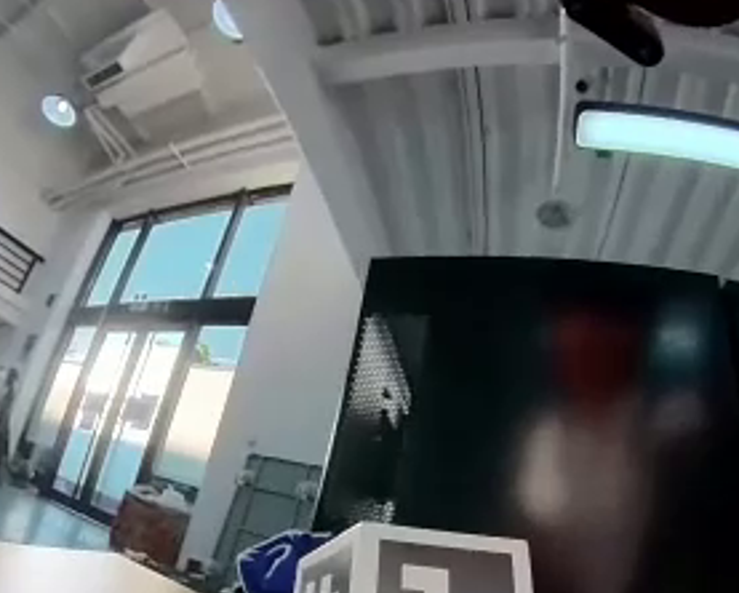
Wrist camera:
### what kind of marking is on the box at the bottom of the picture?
it has a blocky white shape on a dark square with a white border.

### Does the point at [310, 359] fall at a range of less than 2m from the camera? Answer yes or no.
No

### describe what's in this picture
it's a tilted view of a tall white room with big dark-framed windows and glass doors, a ribbed ceiling with a bright light, a large dark glossy panel, and a black and white marked box at the bottom.

### Which of the two, the point at [278, 118] or the point at [238, 527], is further from the camera? Answer in a sentence.
Depth comparison of the point at [278, 118] and the point at [238, 527]: the farther is the point at [278, 118].

### depth from camera for the point near [577, 455]
Answer in a sentence.
In this image, the depth of the point near [577, 455] is roughly 0.30m.

### is the point at [262, 145] closer than 9m to the camera
Answer yes or no.
Yes

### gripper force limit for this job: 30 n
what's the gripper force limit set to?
it's set to 30 n.

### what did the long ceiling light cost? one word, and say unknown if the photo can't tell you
unknown

